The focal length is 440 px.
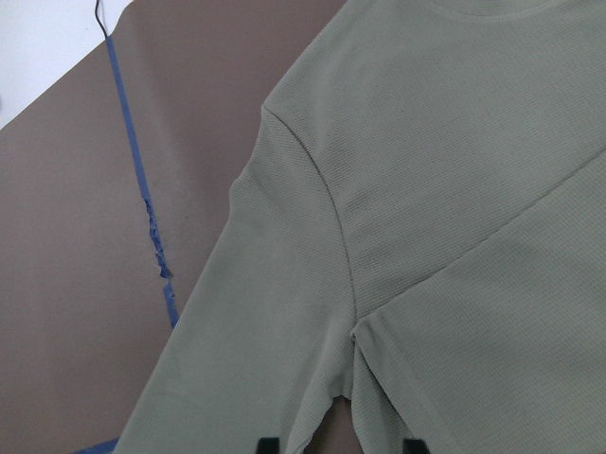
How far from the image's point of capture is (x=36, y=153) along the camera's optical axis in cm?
50.5

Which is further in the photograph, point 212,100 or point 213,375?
point 212,100

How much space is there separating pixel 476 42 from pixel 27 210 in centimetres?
48.6

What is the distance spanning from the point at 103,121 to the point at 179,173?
0.13 metres

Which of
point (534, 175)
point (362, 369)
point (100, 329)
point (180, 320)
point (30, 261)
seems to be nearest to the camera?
point (534, 175)

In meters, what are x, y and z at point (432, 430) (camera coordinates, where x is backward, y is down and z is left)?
(-0.266, 0.125, -0.078)

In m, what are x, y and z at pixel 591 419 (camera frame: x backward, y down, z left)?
(-0.231, 0.103, -0.152)

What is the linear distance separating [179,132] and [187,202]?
6.9 centimetres

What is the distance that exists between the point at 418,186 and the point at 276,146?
0.12m

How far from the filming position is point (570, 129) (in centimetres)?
25.8

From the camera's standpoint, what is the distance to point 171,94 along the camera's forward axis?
0.42 meters

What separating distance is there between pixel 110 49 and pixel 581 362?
1.647ft

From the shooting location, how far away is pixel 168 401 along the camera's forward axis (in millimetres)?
366

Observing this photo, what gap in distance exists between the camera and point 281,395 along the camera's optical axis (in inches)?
12.58

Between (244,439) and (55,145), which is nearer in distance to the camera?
(244,439)

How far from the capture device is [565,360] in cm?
23.8

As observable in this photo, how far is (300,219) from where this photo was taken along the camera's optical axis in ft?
1.09

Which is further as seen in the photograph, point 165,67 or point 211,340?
point 165,67

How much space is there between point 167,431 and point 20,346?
0.22m

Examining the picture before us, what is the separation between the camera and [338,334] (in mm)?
306

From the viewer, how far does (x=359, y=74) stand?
0.33m

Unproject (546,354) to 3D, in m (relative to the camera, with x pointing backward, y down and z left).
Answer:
(-0.243, 0.072, -0.135)

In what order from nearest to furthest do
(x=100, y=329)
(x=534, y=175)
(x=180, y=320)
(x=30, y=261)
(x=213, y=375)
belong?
(x=534, y=175) → (x=213, y=375) → (x=180, y=320) → (x=100, y=329) → (x=30, y=261)
